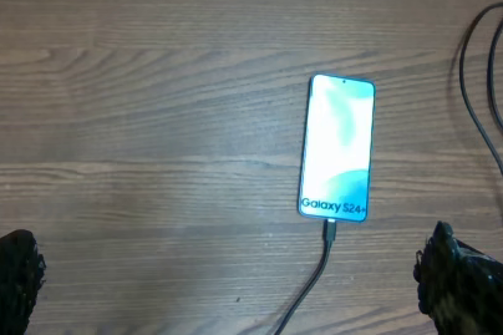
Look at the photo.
**By how much should the gripper move forward to bring its tips level with the phone seen at 338,147? Give it in mm. Write numbers in words.**
three hundred twelve millimetres

**Camera view: the phone seen at 338,147 left or right of the gripper?**
right

